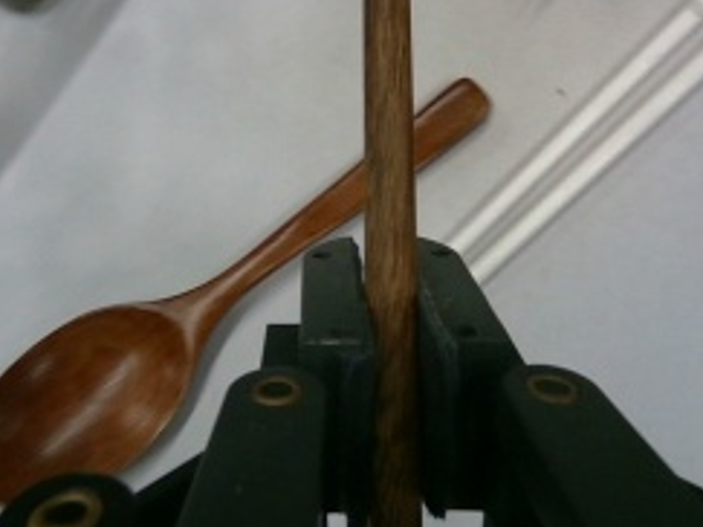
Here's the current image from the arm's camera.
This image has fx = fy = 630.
Prompt: How far from the camera would you say the point at (464,47) is in cm? A rough figure will do.
Response: 21 centimeters

Prompt: Measure the point at (522,331) to the point at (542,250), straight line. In cm, please. A rough figure will do.
Response: 3 centimeters

Prompt: What distance is there between the point at (56,441) and the point at (536,285) in cm? A rough figure will do.
Response: 14 centimeters

Prompt: depth of the point at (137,117)
In cm, please. A rough figure will do.
Response: 20 centimeters

Prompt: Depth check: is the point at (536,285) in front of the point at (56,441) from the camera's point of view?
Response: no

Prompt: is the camera less than 40 centimeters away from the point at (41,123)
Response: yes

Prompt: Give me the range from the camera to the point at (522,331). In cm, please. A rough figure will do.
Response: 19 centimeters

Prompt: Tell me how far into the scene the point at (542,250) sits, measured from the camera. In cm, please. A rough figure will do.
Response: 20 centimeters

